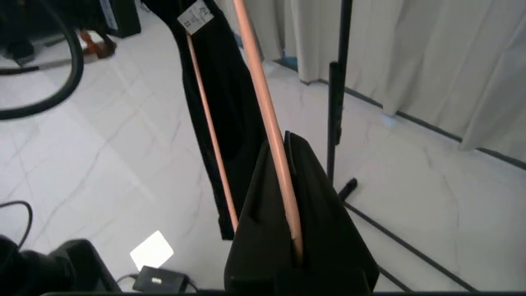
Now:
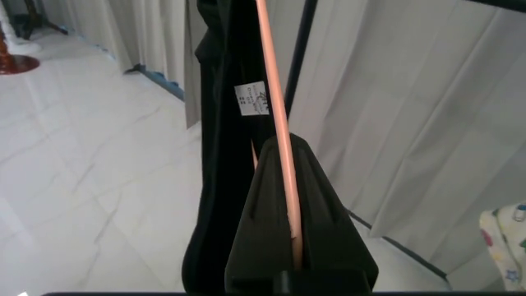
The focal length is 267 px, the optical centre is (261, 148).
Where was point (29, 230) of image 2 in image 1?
[148, 181]
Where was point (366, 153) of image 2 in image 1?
[449, 58]
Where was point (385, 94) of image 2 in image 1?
out of view
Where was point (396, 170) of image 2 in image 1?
[491, 70]
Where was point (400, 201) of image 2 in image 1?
[498, 105]
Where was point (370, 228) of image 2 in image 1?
[460, 141]
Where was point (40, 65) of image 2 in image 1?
[116, 46]
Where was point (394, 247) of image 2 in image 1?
[492, 157]
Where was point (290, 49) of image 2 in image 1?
out of view
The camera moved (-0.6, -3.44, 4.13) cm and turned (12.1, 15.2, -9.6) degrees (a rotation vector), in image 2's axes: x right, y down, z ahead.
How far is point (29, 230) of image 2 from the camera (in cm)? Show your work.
Same point in image 1: (148, 181)
Lens distortion: too large to triangulate
Depth by eye ~ 114.0 cm
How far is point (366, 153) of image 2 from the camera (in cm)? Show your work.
Same point in image 1: (449, 58)
Lens distortion: small
Corrected for the turn = (449, 58) rotated by (-12.1, -15.2, 9.6) degrees = (360, 147)
Shift in x = 360 - 366 = -6 px, too small to triangulate
Depth by eye ~ 131.8 cm
